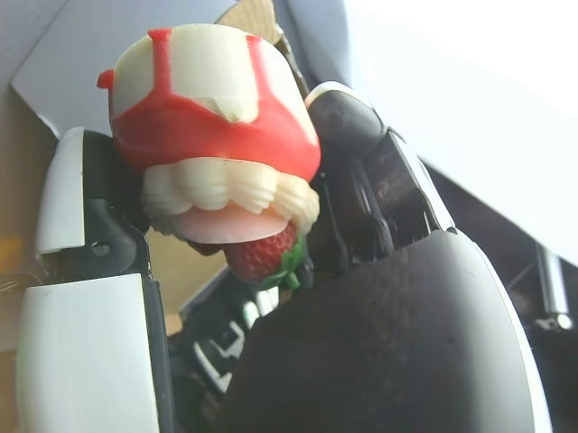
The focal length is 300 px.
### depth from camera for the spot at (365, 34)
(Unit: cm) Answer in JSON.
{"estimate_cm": 35.7}

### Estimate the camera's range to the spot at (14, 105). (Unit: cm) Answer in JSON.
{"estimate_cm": 23.4}

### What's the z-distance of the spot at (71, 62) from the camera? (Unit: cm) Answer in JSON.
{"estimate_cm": 20.6}

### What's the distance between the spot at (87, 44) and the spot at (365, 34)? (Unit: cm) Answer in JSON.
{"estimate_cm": 29.0}

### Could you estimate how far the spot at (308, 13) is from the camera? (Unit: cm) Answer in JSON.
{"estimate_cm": 37.4}

